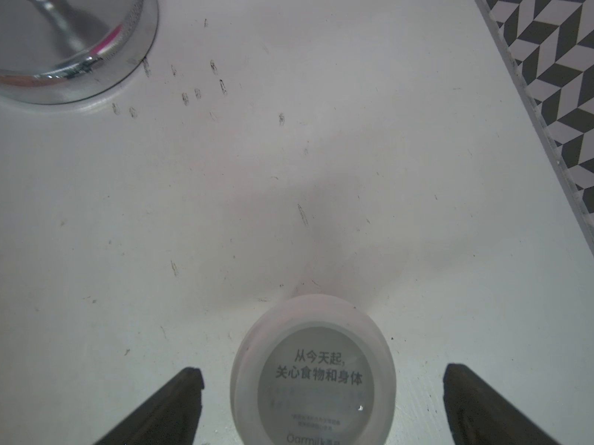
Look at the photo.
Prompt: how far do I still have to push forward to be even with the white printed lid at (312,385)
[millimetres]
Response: 8 mm

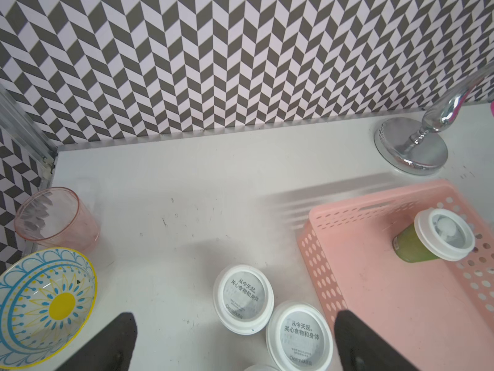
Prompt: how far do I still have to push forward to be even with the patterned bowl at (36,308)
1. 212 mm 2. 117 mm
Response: 2

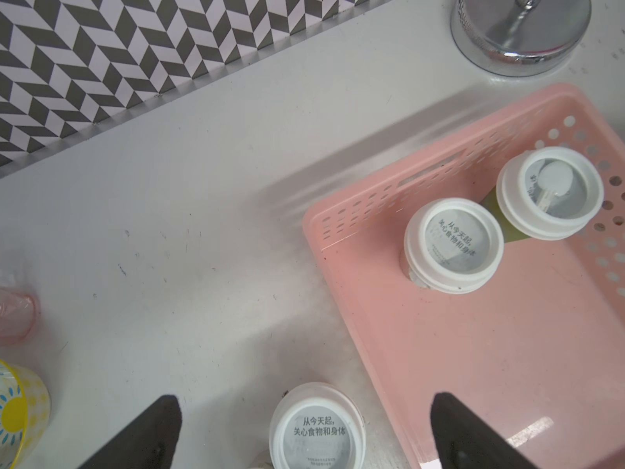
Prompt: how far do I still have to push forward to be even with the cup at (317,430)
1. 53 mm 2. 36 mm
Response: 1

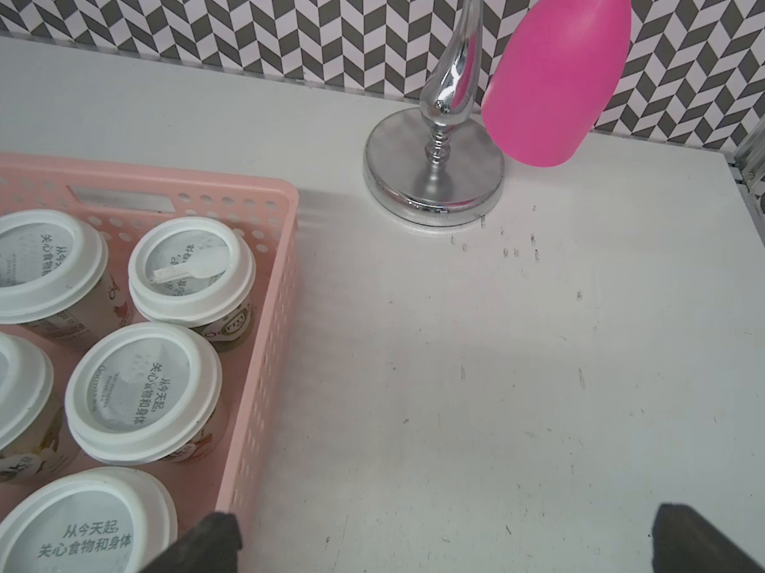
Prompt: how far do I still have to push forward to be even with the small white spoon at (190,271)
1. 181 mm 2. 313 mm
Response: 1

